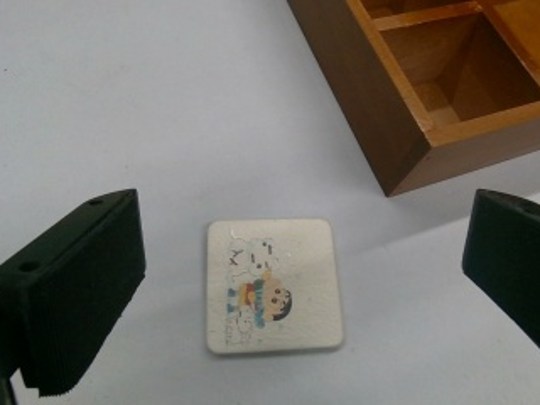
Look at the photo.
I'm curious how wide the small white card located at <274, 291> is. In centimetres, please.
About 5.7 centimetres across.
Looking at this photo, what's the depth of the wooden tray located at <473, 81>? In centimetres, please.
19.1 centimetres, roughly.
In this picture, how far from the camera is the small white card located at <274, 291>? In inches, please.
It's about 6.4 inches away.
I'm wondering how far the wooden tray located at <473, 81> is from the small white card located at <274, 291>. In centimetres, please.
roughly 14.9 centimetres
